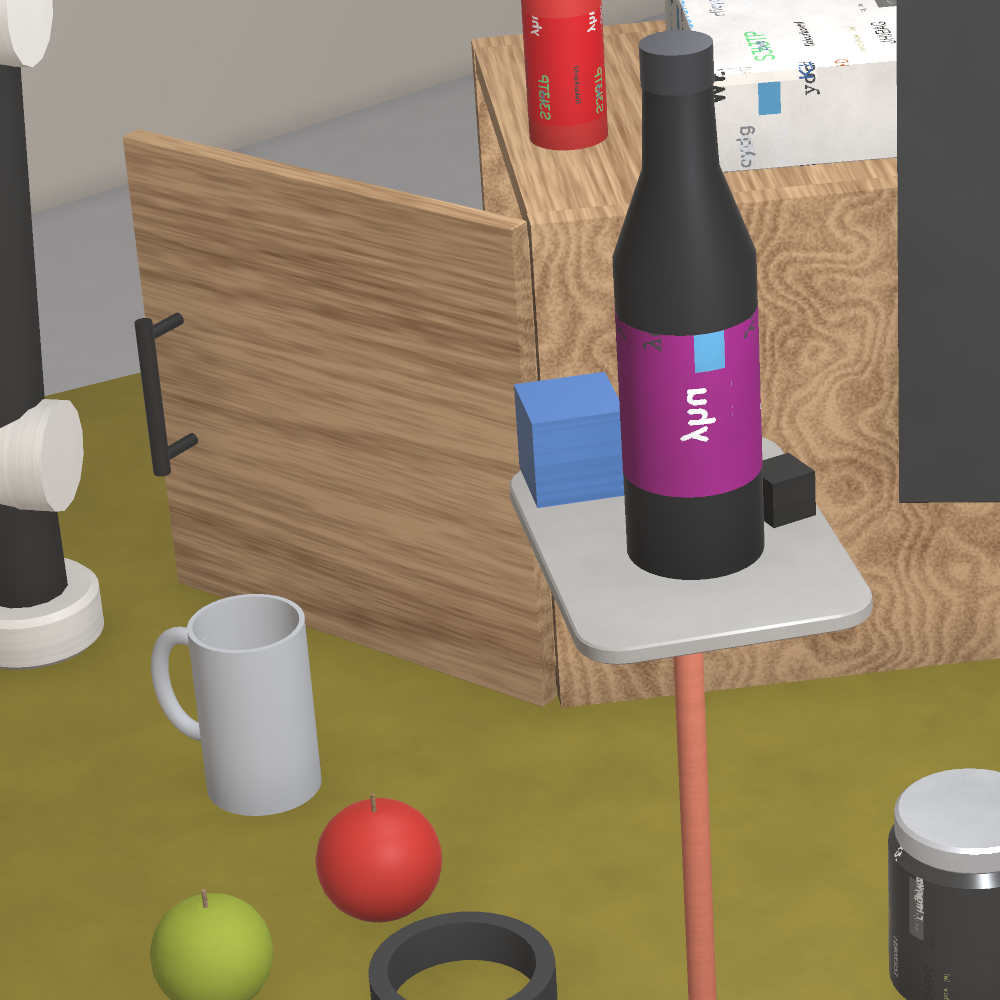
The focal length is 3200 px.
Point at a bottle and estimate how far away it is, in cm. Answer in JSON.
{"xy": [687, 334], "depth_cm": 131.3}
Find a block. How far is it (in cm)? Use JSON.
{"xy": [787, 490], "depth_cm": 139.8}
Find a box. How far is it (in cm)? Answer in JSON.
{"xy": [799, 79], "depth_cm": 176.9}
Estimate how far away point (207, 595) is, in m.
2.03
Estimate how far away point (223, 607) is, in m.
1.81
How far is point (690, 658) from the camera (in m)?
1.42
